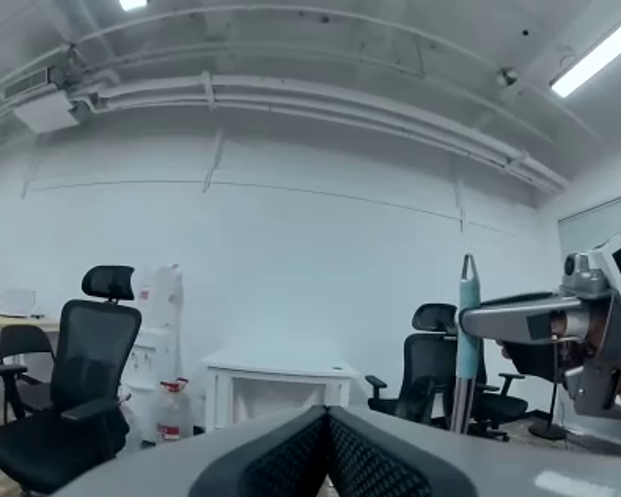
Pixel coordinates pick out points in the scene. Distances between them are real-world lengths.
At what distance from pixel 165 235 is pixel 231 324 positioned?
3.074 ft

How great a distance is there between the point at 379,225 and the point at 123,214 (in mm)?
2274

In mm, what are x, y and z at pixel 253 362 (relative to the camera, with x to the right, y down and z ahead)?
(-326, 630, 1215)

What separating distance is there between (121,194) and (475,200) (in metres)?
3.515

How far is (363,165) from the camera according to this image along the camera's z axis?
2.218m

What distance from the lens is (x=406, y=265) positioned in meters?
1.969

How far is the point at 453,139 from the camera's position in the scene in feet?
6.215

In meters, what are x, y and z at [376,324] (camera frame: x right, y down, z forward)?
(0.535, 0.605, 1.800)

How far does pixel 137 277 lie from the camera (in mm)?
1517

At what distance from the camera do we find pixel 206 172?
6.730ft

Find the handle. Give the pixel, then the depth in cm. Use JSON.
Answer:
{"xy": [464, 345], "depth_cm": 17.8}

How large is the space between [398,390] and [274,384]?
1036 millimetres

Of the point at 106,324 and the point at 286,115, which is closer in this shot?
the point at 106,324

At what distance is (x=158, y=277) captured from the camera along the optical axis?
5.108ft

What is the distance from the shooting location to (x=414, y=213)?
2129mm

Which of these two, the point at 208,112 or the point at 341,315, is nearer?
the point at 341,315

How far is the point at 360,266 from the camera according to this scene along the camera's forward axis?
1920 mm
